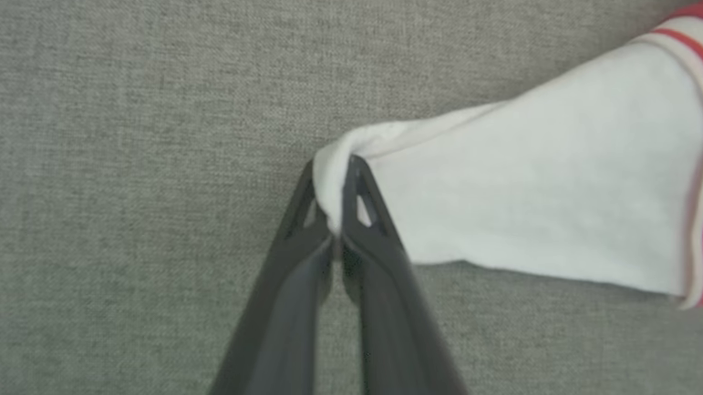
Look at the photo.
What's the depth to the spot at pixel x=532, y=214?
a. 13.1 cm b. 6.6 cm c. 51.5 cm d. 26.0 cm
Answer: a. 13.1 cm
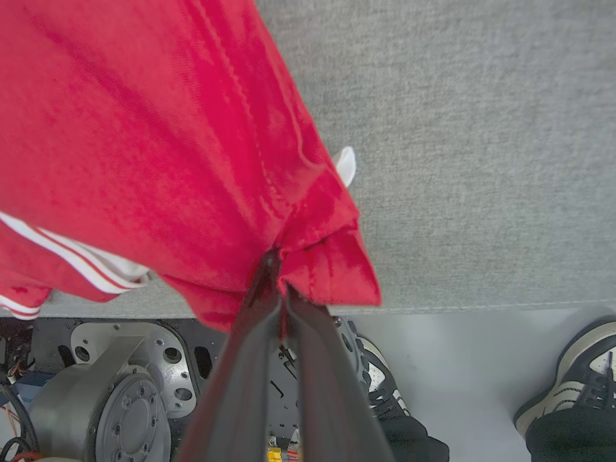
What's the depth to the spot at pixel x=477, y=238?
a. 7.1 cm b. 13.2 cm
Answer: b. 13.2 cm
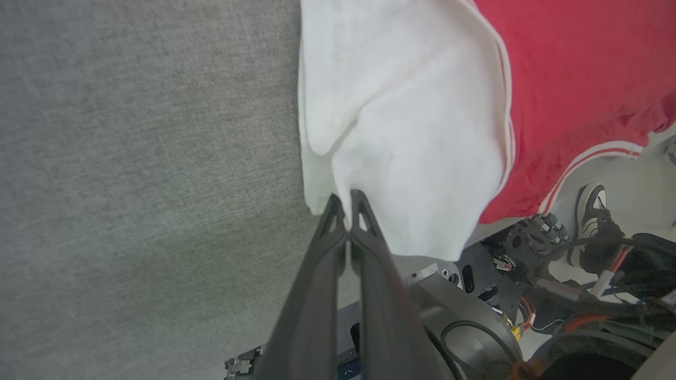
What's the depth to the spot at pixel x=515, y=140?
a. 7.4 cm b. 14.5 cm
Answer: b. 14.5 cm
